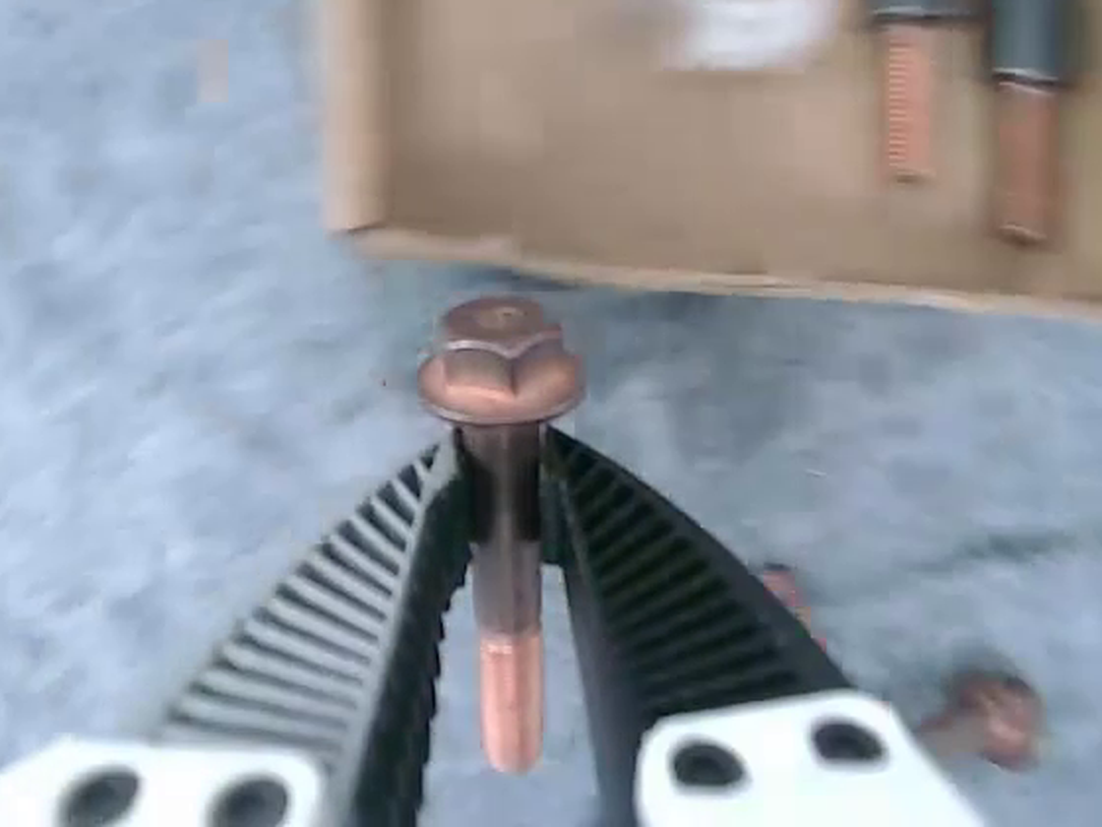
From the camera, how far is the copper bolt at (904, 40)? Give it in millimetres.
It's 189 millimetres away.
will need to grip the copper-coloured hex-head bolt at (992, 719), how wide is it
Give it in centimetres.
Around 2.0 centimetres, I'd say.
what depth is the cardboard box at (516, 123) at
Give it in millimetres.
193 millimetres, roughly.
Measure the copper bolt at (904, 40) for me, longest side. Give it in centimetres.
Roughly 3.2 centimetres.
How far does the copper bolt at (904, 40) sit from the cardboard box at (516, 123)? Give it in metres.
About 0.084 metres.
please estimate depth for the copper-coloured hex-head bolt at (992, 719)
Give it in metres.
The depth is 0.188 metres.
